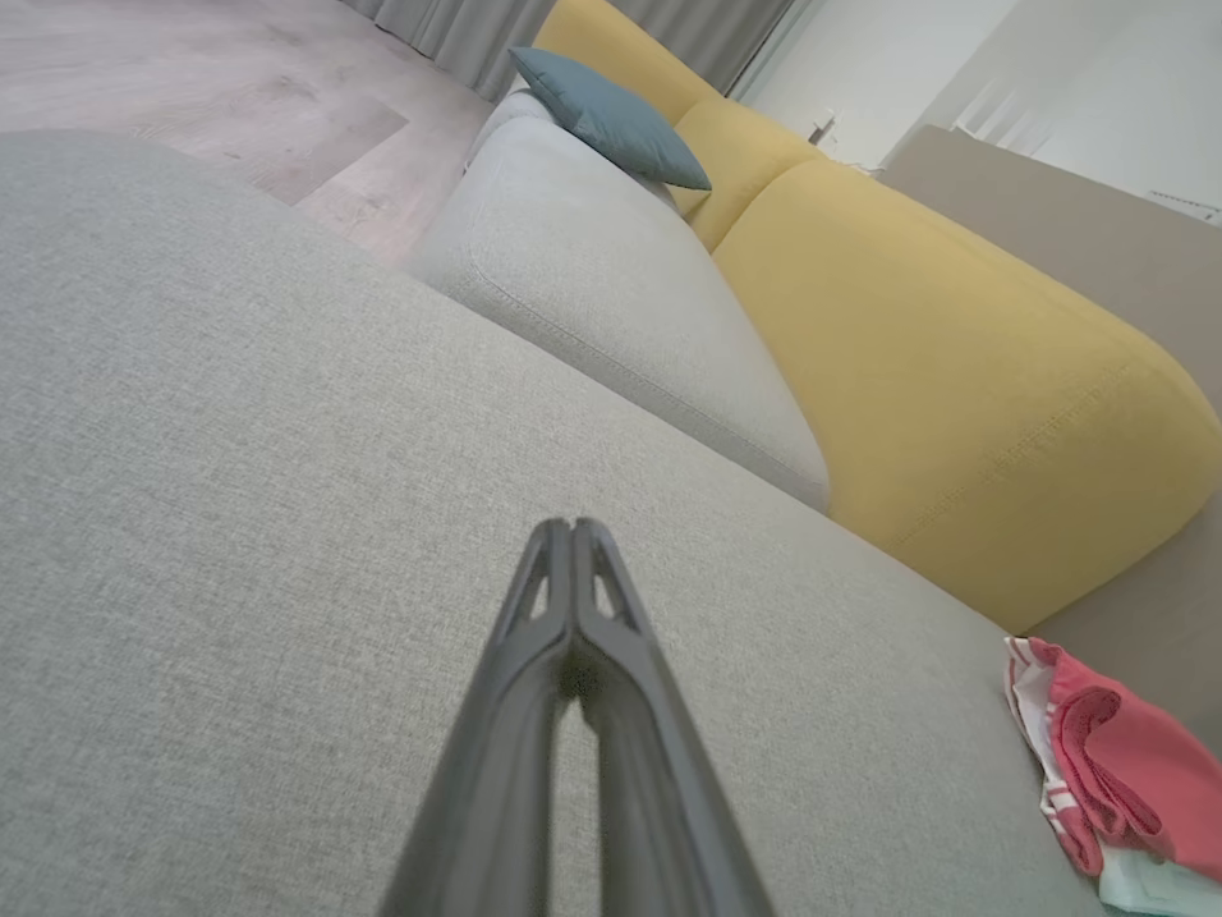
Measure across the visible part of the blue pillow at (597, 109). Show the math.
Real span ≈ 65.5 cm
Edges: (511, 49), (710, 189)
Span in the image = √((710 - 511)² + (189 - 49)²) = 243 px
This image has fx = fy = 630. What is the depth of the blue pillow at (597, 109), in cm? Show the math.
Distance = focal length × real span / span in the image = 630 × 65.5 / 243 = 169.8 cm
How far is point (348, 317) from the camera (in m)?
0.333
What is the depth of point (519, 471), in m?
0.312
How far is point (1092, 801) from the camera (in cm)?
36.7
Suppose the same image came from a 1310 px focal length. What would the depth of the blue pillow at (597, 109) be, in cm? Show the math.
Distance = focal length × real span / span in the image = 1310 × 65.5 / 243 = 353.1 cm
